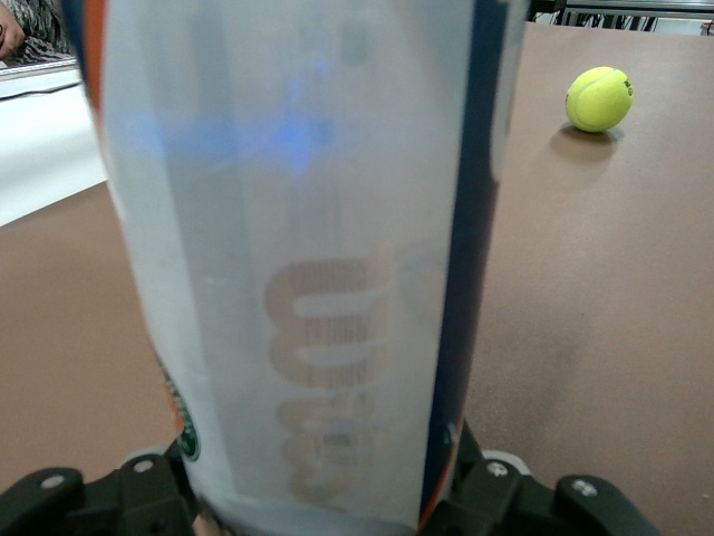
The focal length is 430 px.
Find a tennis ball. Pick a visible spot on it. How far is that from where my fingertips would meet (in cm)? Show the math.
Where the fingertips would meet: pixel (333, 436), depth ~ 16.4 cm
Tennis ball: pixel (598, 101), depth ~ 45.7 cm
Forward = object depth - fingertip depth = 45.7 - 16.4 = 29.3 cm
Right of the fingertips ~ 26.4 cm
Down from the fingertips ~ -24.5 cm
Straight-line distance = sqrt(forward**2 + right**2 + down**2) = sqrt(29.3**2 + 26.4**2 + (-24.5)**2) = 46.4 cm
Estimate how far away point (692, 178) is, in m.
0.405
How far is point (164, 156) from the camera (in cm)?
6.5
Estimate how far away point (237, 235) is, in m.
0.070
